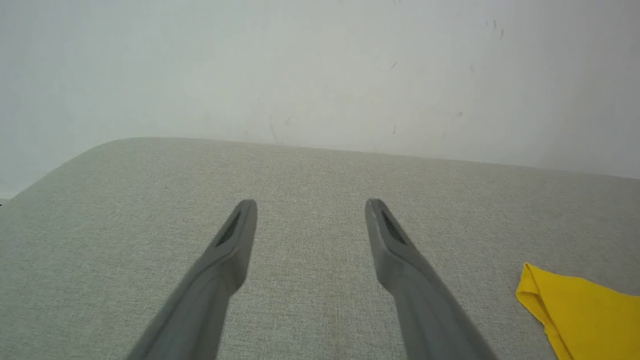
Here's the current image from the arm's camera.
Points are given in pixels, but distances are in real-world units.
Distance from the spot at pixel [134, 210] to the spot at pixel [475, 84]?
Around 23.4 inches.
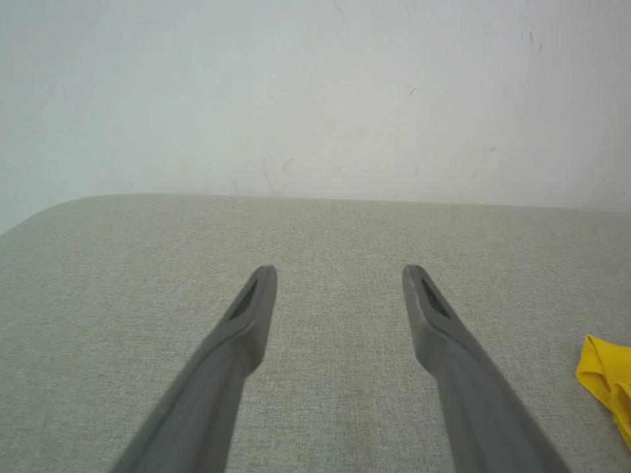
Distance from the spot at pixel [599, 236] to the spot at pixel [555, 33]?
Around 12.4 inches.
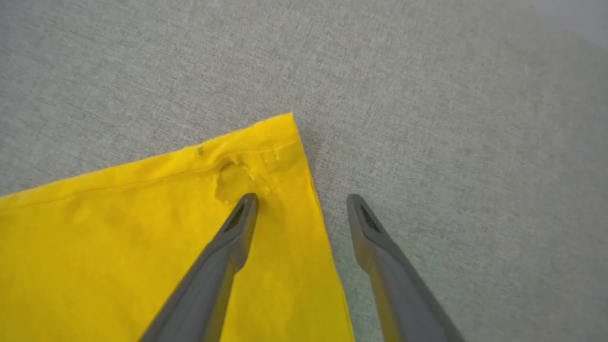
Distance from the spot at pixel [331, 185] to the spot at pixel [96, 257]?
Around 4.3 inches.
